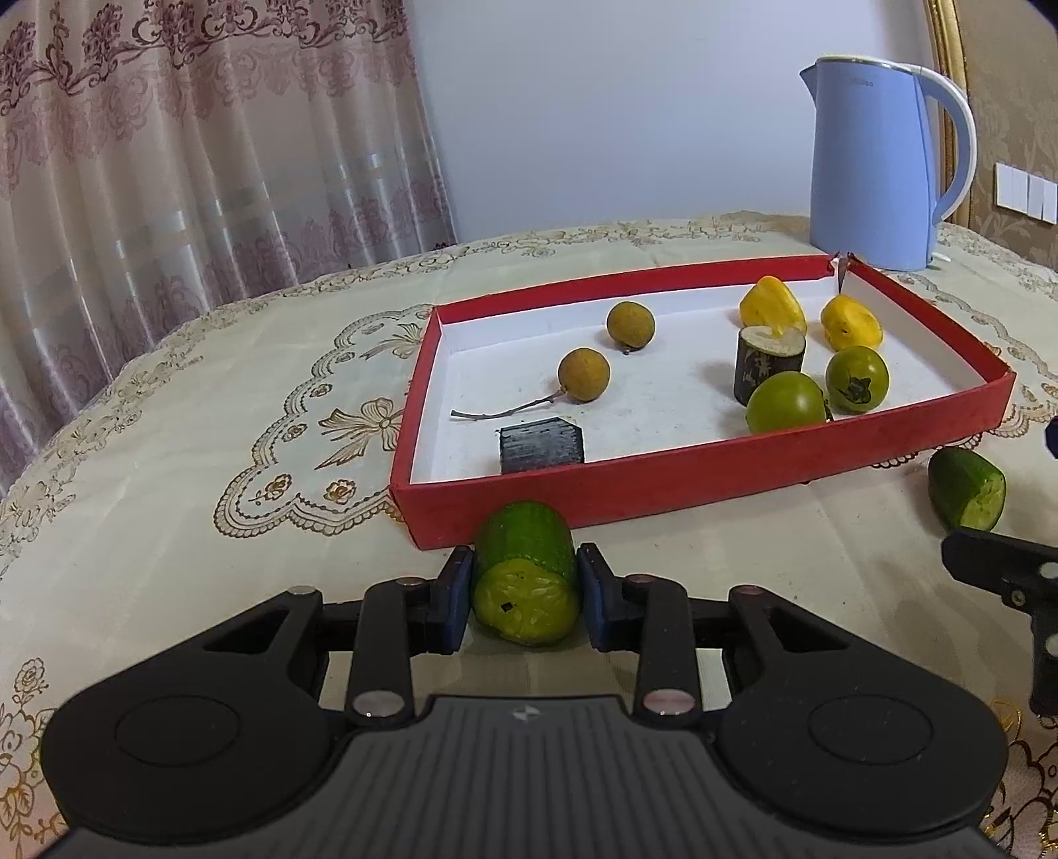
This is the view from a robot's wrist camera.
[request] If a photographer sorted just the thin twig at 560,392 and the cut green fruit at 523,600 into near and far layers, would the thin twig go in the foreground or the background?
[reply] the background
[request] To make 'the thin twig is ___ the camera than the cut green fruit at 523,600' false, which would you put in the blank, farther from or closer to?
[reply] closer to
